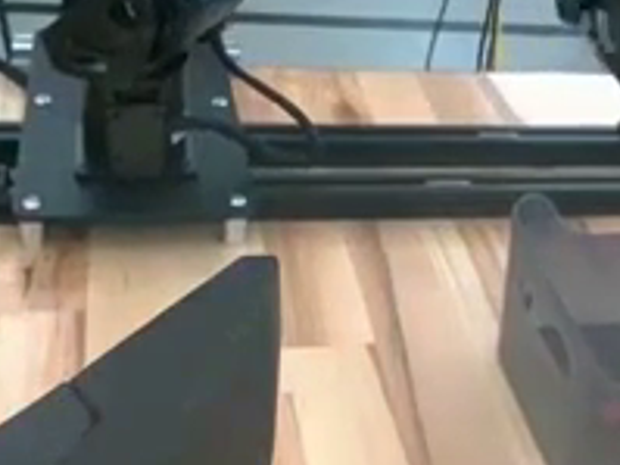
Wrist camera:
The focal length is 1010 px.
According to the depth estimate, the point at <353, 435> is four hundred fifty-nine millimetres from the camera.
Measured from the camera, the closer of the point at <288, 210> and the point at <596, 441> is the point at <596, 441>.
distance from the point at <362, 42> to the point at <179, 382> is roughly two thousand five hundred eighty-six millimetres
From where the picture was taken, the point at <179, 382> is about seventy-five millimetres away.
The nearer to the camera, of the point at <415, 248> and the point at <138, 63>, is the point at <138, 63>.
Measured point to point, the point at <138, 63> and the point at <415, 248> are one hundred eighty-eight millimetres apart.
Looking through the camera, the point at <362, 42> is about two thousand six hundred six millimetres away.
